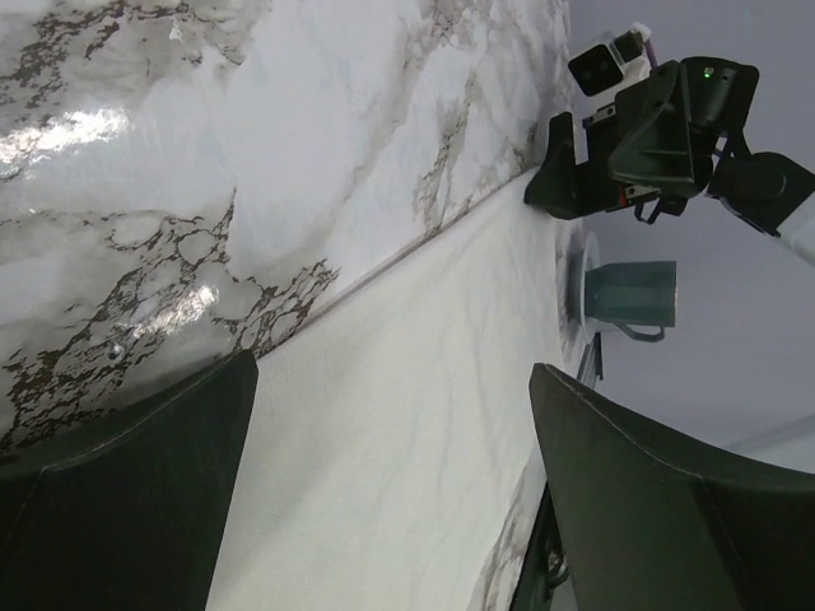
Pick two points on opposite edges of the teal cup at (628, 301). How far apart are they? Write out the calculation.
True span ≈ 10.3 cm
Edge pixels: (585, 301), (675, 301)
Span in the image = 675 − 585 = 90 px
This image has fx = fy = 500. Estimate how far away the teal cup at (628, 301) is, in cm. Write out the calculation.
Distance from the camera = focal length × true span ÷ span in the image = 500 × 10.3 ÷ 90 = 57.2 cm
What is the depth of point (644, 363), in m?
0.816
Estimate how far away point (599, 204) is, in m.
0.454
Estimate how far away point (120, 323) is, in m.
0.122
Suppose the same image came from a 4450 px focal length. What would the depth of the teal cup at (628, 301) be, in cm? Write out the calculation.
Distance from the camera = focal length × true span ÷ span in the image = 4450 × 10.3 ÷ 90 = 509.3 cm
